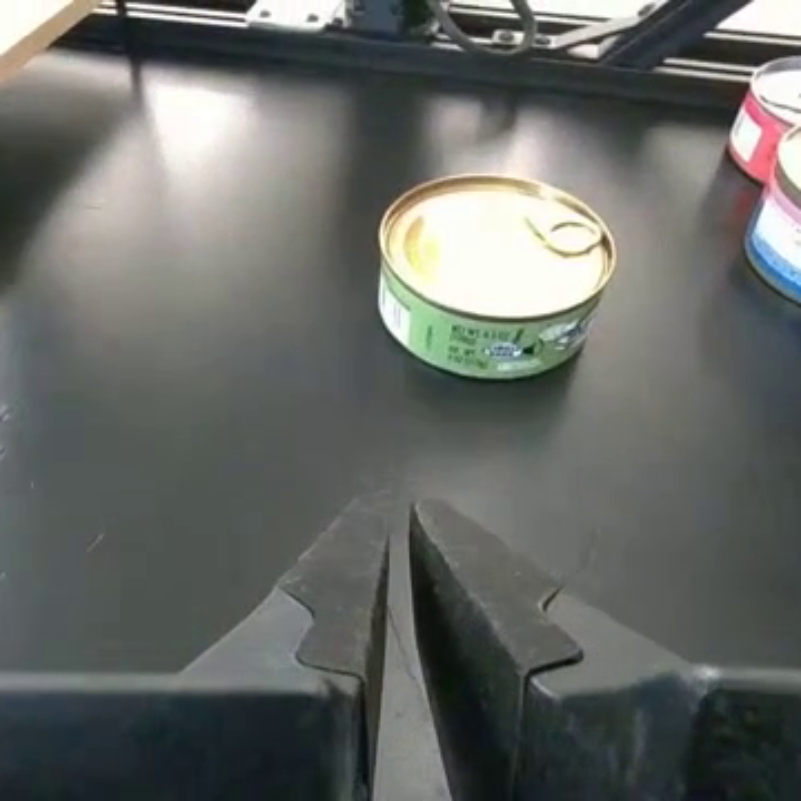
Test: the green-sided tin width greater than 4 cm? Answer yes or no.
yes
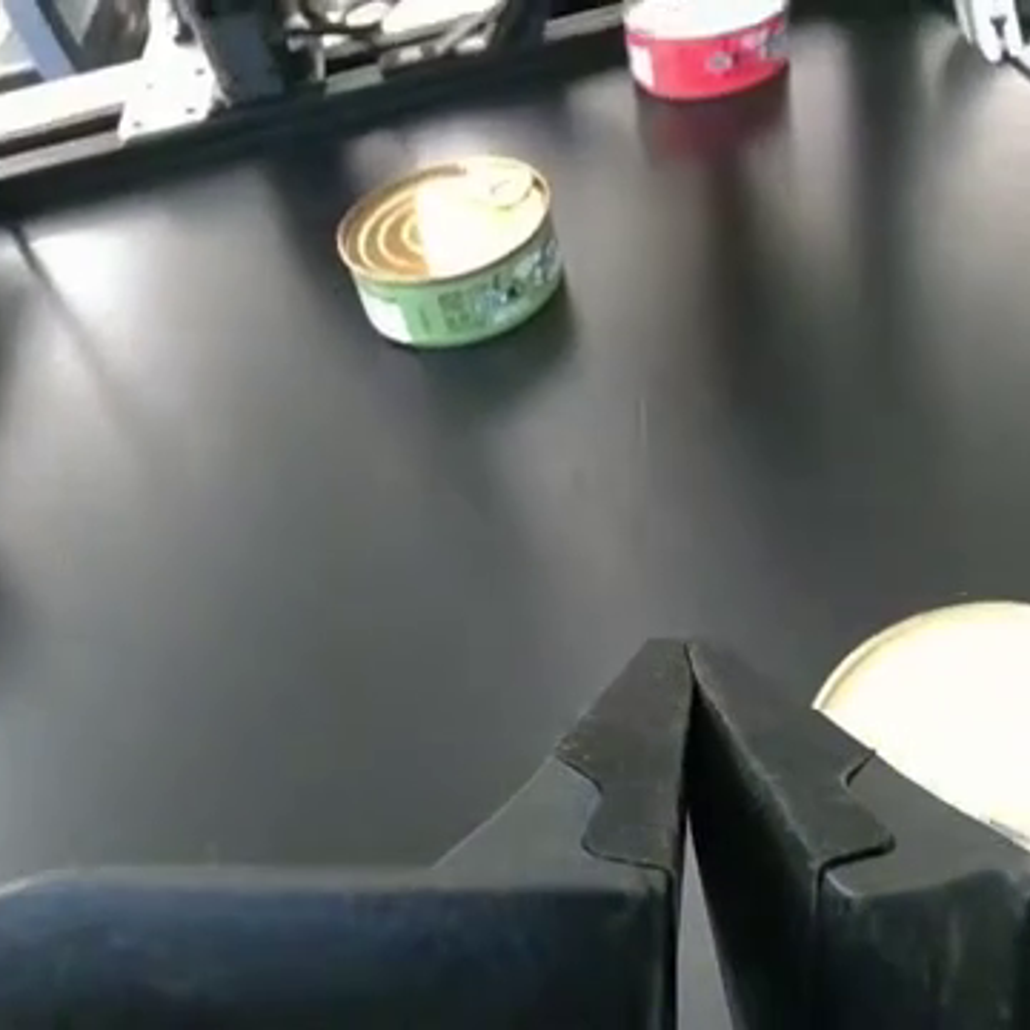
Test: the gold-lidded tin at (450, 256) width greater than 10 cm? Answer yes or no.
no
